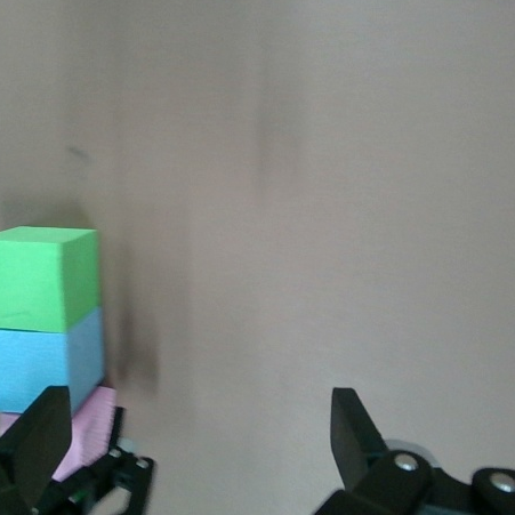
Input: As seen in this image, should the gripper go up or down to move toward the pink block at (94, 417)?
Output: Down
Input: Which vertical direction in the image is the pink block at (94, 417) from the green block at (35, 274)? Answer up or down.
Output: Down
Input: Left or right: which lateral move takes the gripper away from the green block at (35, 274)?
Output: Right
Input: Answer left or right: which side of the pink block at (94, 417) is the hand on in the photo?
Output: Right
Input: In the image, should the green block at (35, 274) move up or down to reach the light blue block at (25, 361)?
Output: Down
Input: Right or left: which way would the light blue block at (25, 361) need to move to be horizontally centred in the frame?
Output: Right
